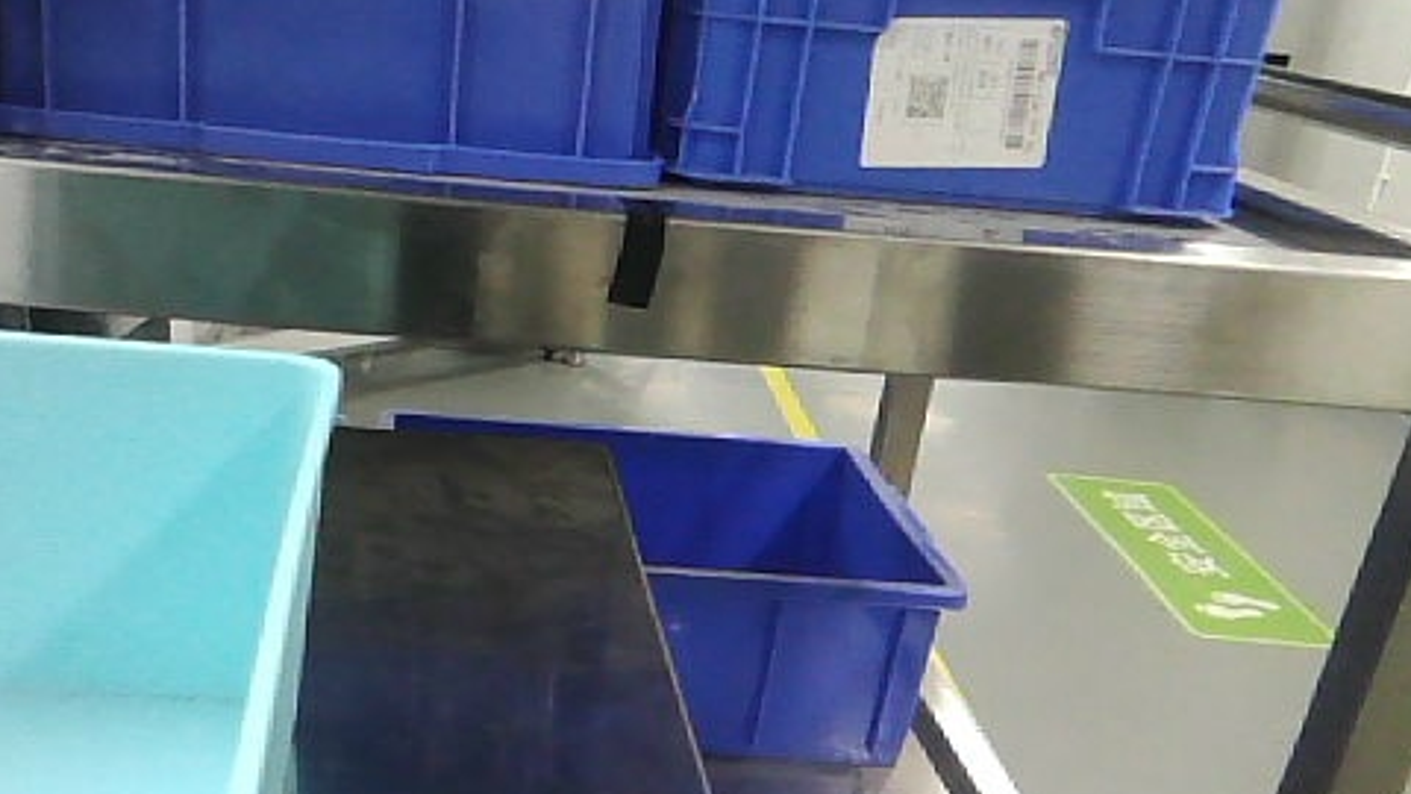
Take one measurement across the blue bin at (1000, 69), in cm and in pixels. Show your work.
True size ≈ 30.6 cm
Opposite edges: (665, 69), (1256, 69)
Size in the image = 1256 - 665 = 591 px
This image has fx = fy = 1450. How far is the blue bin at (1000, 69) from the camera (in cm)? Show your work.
Depth = focal length · true size / size in the image = 1450 · 30.6 / 591 = 75.1 cm
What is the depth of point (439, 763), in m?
0.40
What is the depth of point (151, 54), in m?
0.73
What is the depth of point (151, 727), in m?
0.39
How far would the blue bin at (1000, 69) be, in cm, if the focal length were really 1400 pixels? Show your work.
Depth = focal length · true size / size in the image = 1400 · 30.6 / 591 = 72.5 cm
